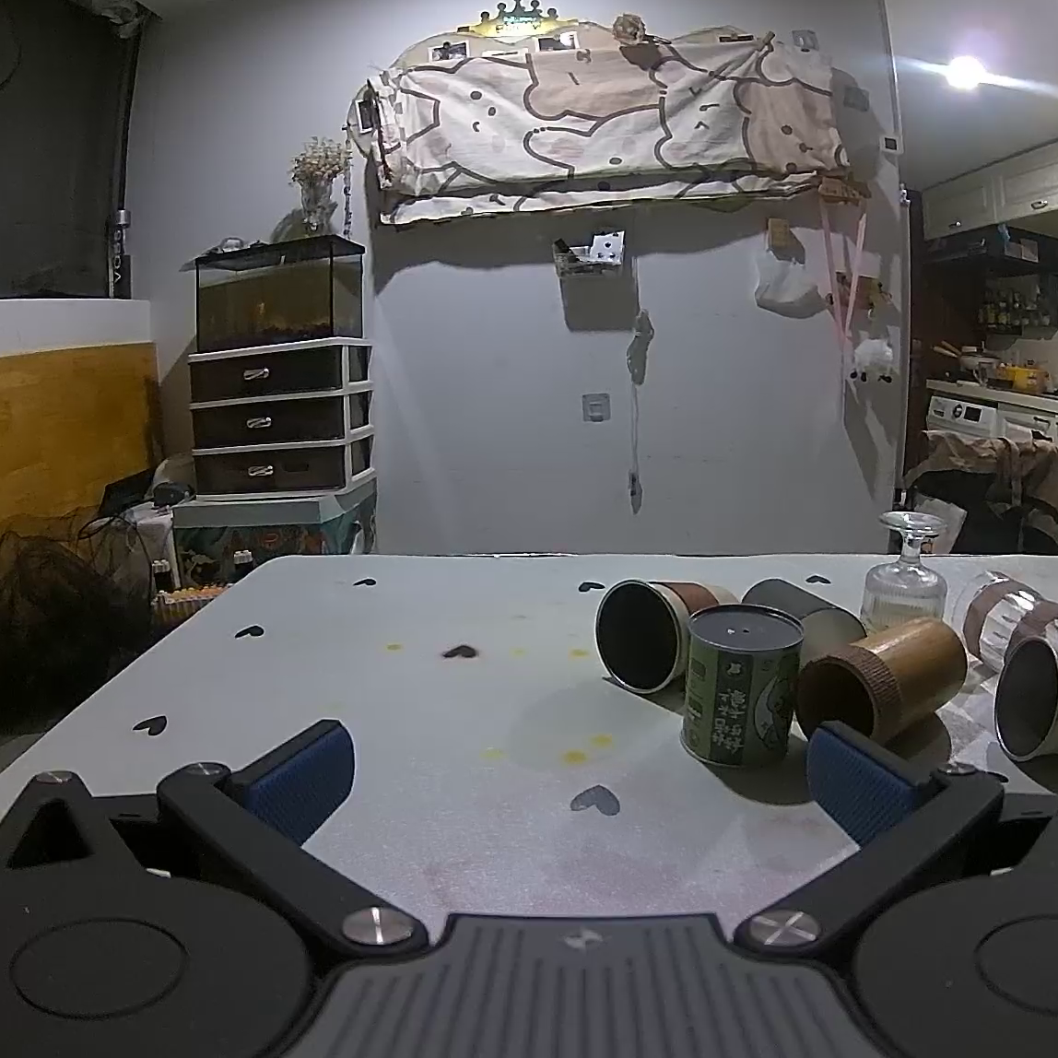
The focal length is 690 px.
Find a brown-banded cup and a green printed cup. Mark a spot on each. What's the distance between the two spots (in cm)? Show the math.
Brown-banded cup: pixel (648, 637), depth ≈ 50.7 cm
Green printed cup: pixel (740, 687), depth ≈ 38.8 cm
Offset across the image ≈ 4.6 cm
Depth offset = 50.7 − 38.8 = 11.9 cm
Distance = √(offset across the image² + depth offset²) = √(4.6² + 11.9²) = 12.8 cm
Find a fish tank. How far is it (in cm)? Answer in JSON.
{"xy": [278, 299], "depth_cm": 112.8}
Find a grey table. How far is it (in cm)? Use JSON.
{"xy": [417, 807], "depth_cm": 36.8}
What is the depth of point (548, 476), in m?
1.398
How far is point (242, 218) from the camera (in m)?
1.227
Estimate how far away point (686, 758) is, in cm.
41.8
